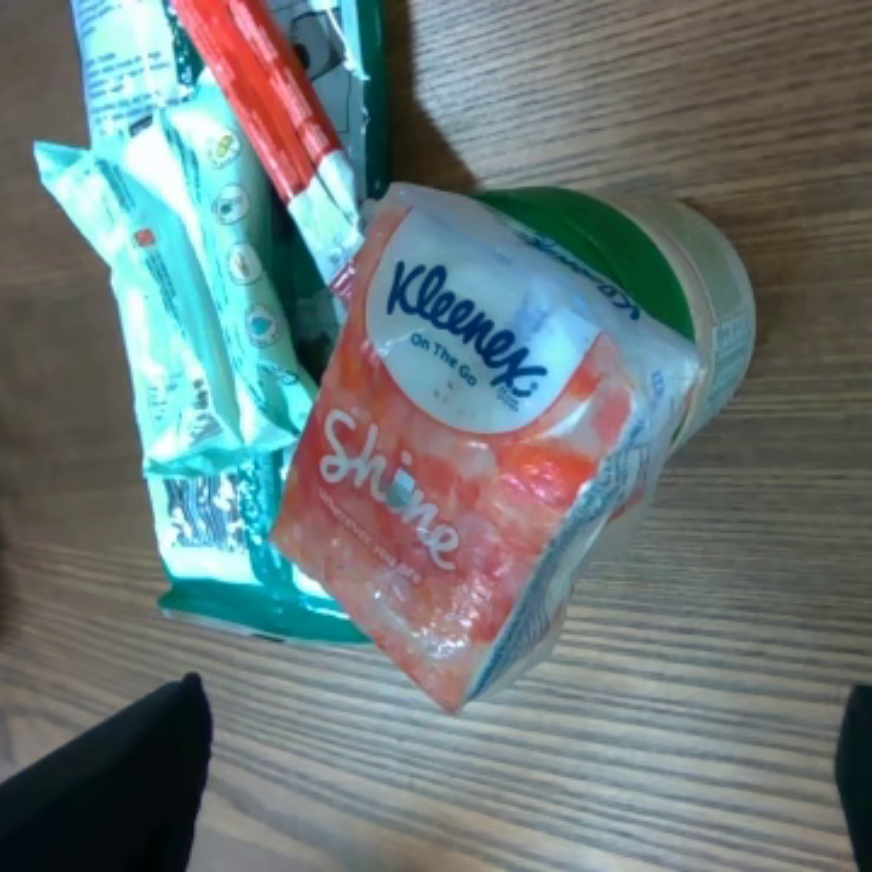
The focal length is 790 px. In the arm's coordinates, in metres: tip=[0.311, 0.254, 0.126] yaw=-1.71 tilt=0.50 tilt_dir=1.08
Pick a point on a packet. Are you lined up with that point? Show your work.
Packet: pixel (507, 386)
Where the gripper would land: (754, 446)
Offset right in the picture ~ -0.014 m
Offset up in the picture ~ 0.036 m
Picture right, in the arm's axes = (cos(yaw), sin(yaw)) = (cos(-1.71), sin(-1.71)) = (-0.139, -0.990)
Picture up, in the arm's axes = (-sin(yaw), cos(yaw)) = (0.990, -0.139)
Move = offset right * picture right + offset up * picture up = -0.014 * (-0.139, -0.990) + 0.036 * (0.990, -0.139) = (0.038, 0.009) m
New position = tip + move = (0.311, 0.254) + (0.038, 0.009) = (0.349, 0.263) m
Length of the move = sqrt(0.038**2 + 0.009**2) = 0.039 m
Lined up (within 0.02 m)? 0.039 >= 0.02, so no
